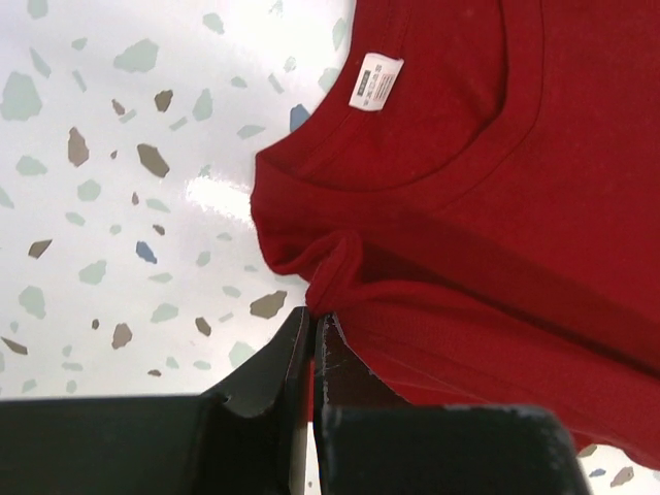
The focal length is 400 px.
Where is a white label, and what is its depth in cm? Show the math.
Position in the image: (378, 71)
Endpoints: (366, 110), (385, 56)
Size in pixels = √((385 − 366)² + (110 − 56)²) = 57 px
Real size ≈ 2.7 cm
Depth = focal length × real size / size in pixels = 400 × 2.7 / 57 = 18.9 cm
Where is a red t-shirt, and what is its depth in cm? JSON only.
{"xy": [472, 222], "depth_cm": 22.4}
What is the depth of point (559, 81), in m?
0.202
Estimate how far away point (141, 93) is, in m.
0.212
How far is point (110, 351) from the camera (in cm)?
26.3
